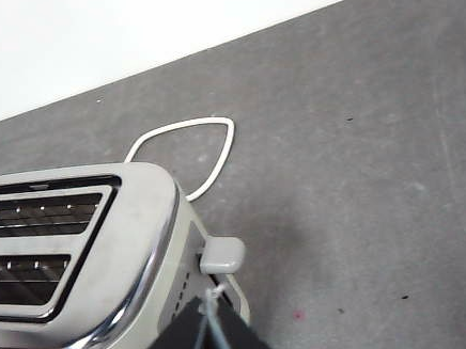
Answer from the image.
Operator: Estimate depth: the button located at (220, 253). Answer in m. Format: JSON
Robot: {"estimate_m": 0.322}
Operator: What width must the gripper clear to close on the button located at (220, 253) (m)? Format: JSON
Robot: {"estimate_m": 0.029}
